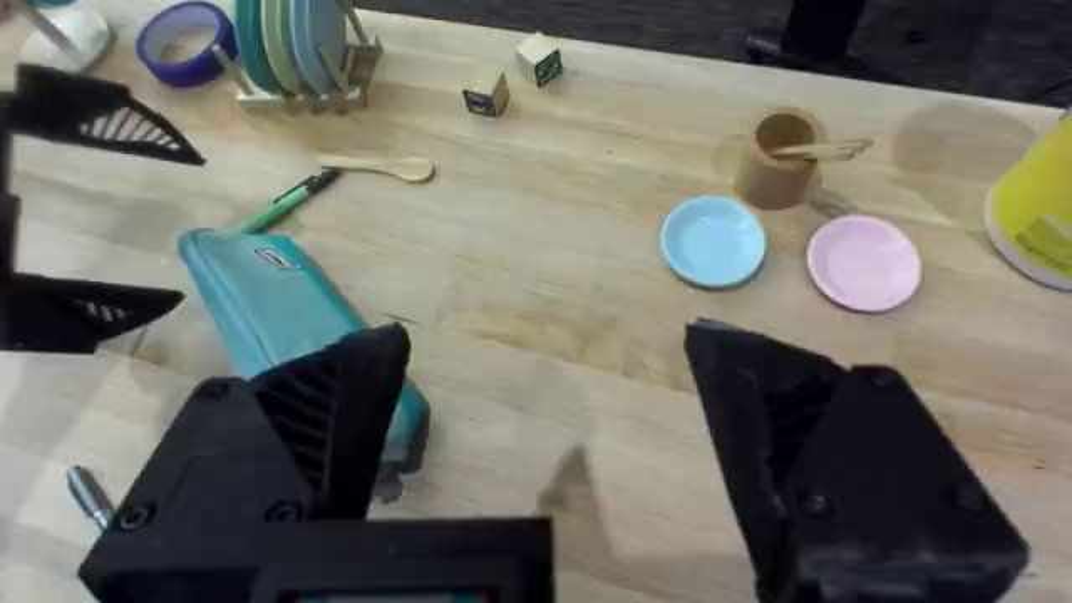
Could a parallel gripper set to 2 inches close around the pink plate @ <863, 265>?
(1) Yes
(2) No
(2)
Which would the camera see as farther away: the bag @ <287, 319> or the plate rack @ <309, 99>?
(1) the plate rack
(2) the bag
(1)
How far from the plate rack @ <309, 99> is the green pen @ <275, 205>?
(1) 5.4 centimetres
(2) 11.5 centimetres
(2)
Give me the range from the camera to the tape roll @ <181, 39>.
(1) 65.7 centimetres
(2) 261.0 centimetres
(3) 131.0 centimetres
(1)
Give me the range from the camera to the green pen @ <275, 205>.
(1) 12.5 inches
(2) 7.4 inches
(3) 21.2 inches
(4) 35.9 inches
(3)
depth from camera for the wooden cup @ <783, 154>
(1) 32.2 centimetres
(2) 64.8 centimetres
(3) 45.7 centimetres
(3)
